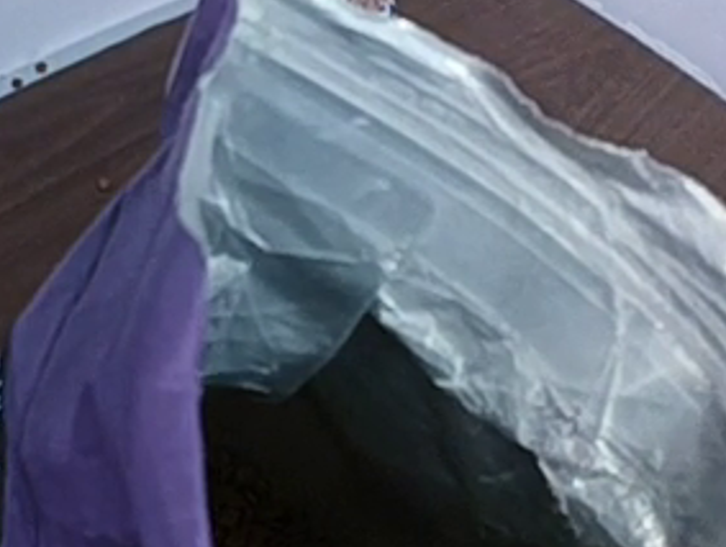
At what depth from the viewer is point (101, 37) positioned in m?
0.629

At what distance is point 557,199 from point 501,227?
1.0 centimetres

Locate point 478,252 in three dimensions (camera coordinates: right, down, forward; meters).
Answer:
(0.019, -0.003, 0.141)

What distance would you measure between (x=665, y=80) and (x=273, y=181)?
0.679 metres

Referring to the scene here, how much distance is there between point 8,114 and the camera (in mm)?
550

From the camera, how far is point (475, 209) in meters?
0.139

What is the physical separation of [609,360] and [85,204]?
1.416 feet

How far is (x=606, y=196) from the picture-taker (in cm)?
13.6

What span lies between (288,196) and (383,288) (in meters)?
0.023

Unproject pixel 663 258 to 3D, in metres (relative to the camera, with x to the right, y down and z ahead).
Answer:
(0.049, -0.003, 0.135)

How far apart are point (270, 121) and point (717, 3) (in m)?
0.751

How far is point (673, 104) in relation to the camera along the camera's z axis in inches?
28.14

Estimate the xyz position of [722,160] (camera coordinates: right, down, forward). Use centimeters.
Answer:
(30.1, -9.4, 68.0)

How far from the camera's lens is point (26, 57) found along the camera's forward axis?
1.967 feet

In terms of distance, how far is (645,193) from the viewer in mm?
136

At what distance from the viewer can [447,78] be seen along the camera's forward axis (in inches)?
5.30

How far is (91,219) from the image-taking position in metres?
0.504

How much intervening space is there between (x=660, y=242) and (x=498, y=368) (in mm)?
34
